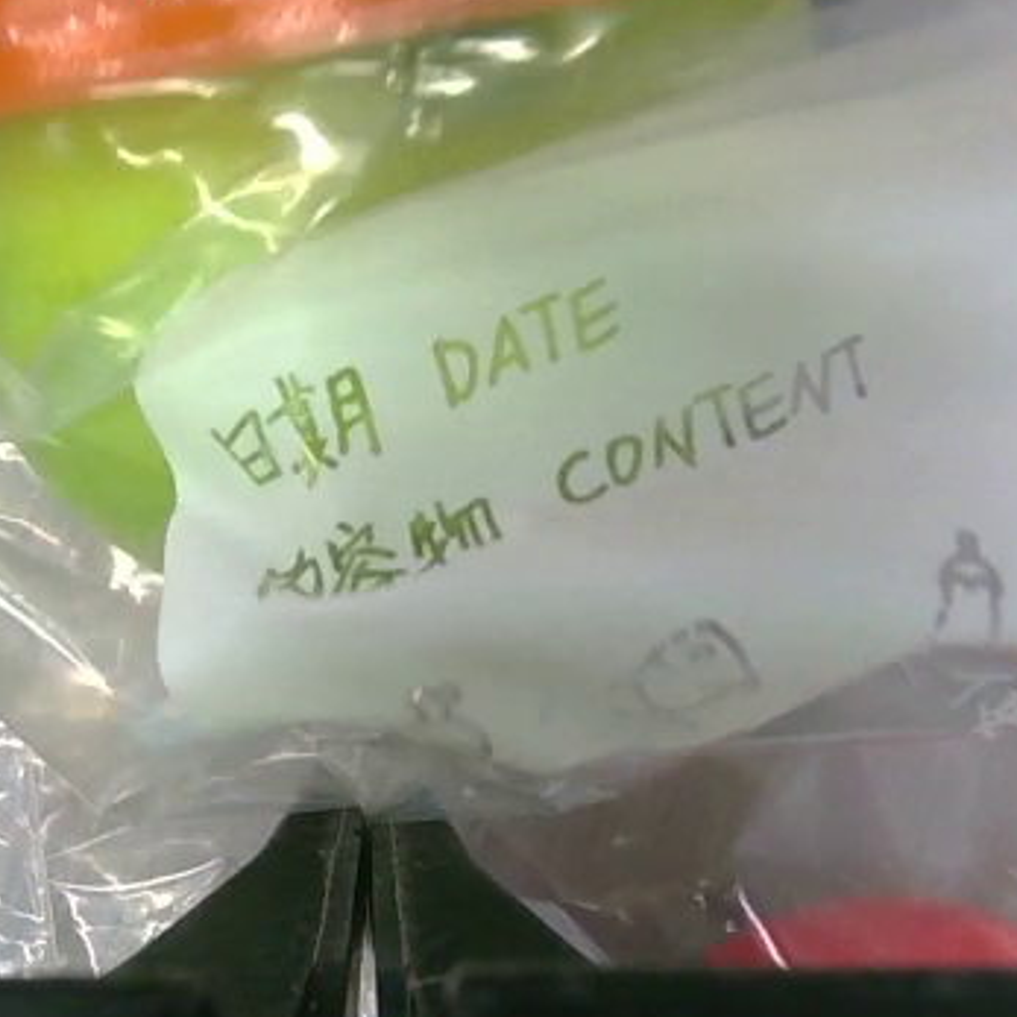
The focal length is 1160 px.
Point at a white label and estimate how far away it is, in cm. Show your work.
Location: (616, 446)
Edge pixels: (718, 127), (802, 702)
Size in the image = √((802 - 718)² + (702 - 127)²) = 581 px
True size ≈ 3.9 cm
Distance = focal length × true size / size in the image = 1160 × 3.9 / 581 = 7.8 cm
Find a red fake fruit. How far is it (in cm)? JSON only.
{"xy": [871, 933], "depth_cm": 18.0}
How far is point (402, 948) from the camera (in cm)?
8.7
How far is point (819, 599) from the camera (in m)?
0.077
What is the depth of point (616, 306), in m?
0.075
